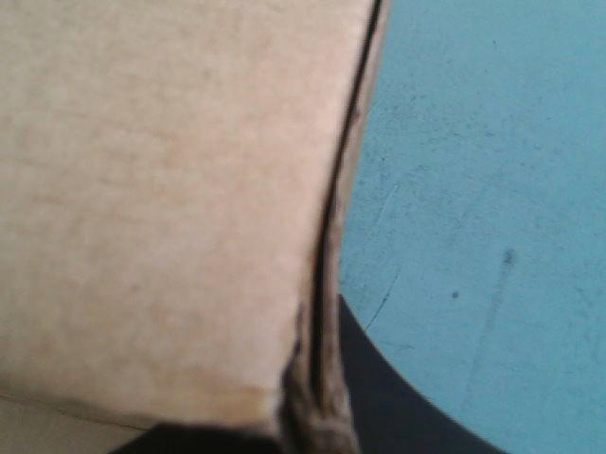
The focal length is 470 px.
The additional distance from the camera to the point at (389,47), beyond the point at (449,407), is 0.075 m.
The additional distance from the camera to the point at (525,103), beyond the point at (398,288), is 0.041 m.
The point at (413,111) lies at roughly 0.291 m from the camera.
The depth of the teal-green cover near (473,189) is 0.273 m.
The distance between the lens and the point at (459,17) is 0.316 m.
